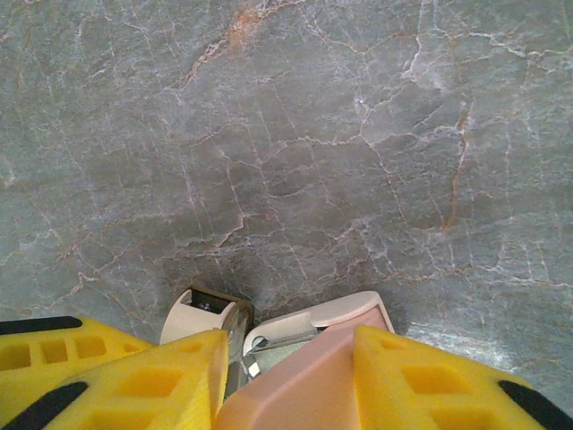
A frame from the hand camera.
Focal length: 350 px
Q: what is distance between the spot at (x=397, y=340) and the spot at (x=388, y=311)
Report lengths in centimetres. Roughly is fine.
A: Approximately 5 cm.
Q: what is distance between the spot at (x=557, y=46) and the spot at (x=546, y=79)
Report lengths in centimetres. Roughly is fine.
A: Approximately 1 cm.
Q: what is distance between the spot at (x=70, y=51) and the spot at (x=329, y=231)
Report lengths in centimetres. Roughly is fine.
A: Approximately 14 cm.
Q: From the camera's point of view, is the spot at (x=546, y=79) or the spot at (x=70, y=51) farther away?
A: The spot at (x=70, y=51).
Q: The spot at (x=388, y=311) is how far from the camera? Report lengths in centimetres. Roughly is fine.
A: Approximately 13 cm.
